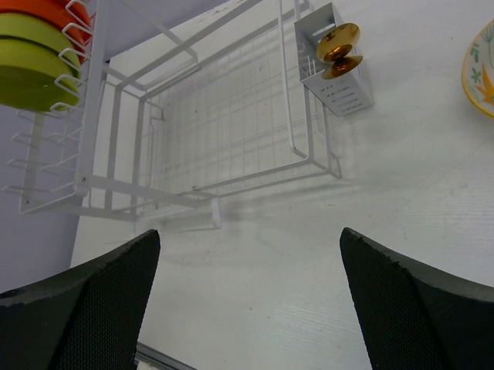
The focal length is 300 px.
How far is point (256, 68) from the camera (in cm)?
53.3
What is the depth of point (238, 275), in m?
0.472
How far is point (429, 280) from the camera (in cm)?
8.0
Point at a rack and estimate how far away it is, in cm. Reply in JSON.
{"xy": [227, 123], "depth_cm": 54.8}
